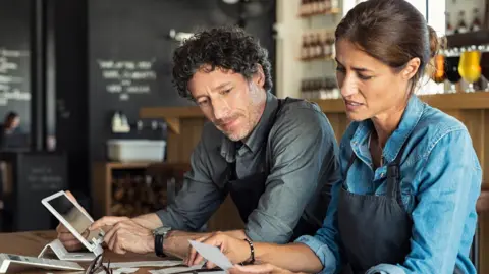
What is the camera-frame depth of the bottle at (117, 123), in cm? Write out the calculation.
Opposite edges: (116, 111), (116, 133)
Physical size across the line of sight ≈ 22.1 cm
Apparent size = 133 - 111 = 22 px
Focal length ≈ 790 px
Depth = focal length * physical size / apparent size = 790 * 22.1 / 22 = 793.6 cm
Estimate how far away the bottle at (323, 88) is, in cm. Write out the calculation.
Opposite edges: (322, 78), (324, 99)
Physical size across the line of sight ≈ 21.1 cm
Apparent size = sqrt((324 - 322)^2 + (99 - 78)^2) = 21 px
Depth = focal length * physical size / apparent size = 790 * 21.1 / 21 = 793.8 cm
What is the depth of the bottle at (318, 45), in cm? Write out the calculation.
Opposite edges: (318, 32), (318, 57)
Physical size across the line of sight ≈ 25.2 cm
Apparent size = 57 - 32 = 25 px
Depth = focal length * physical size / apparent size = 790 * 25.2 / 25 = 796.3 cm
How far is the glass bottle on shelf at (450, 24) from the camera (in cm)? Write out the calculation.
Opposite edges: (449, 12), (449, 34)
Physical size across the line of sight ≈ 18.2 cm
Apparent size = 34 - 12 = 22 px
Depth = focal length * physical size / apparent size = 790 * 18.2 / 22 = 653.5 cm
